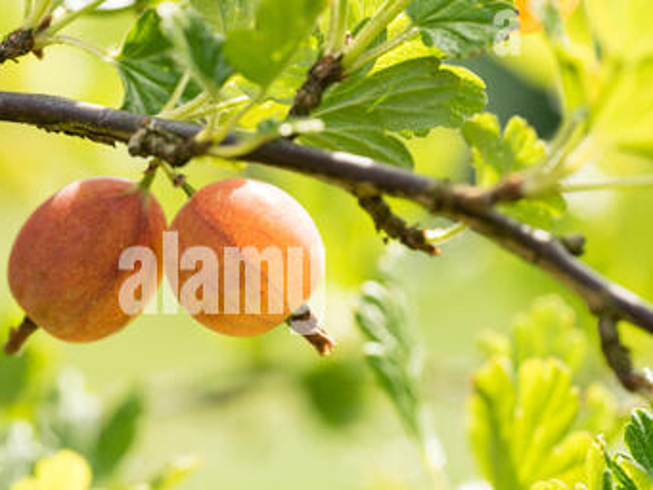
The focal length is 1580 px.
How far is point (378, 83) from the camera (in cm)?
18.0
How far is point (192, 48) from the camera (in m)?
0.164
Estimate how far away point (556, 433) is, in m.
0.218
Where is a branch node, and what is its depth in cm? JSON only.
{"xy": [397, 224], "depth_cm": 17.3}
